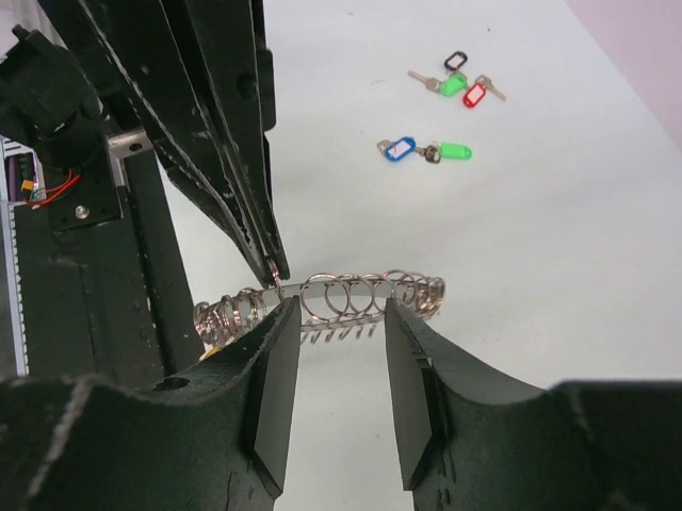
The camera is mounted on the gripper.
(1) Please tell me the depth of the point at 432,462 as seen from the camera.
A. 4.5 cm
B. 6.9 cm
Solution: B
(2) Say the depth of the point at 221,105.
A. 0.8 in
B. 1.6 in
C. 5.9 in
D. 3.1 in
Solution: C
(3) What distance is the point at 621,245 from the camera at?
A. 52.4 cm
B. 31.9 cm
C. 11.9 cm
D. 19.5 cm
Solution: A
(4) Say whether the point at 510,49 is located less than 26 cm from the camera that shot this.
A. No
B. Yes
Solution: A
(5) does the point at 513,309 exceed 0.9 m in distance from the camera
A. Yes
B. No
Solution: B
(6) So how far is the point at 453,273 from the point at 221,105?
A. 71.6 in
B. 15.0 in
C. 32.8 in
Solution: B
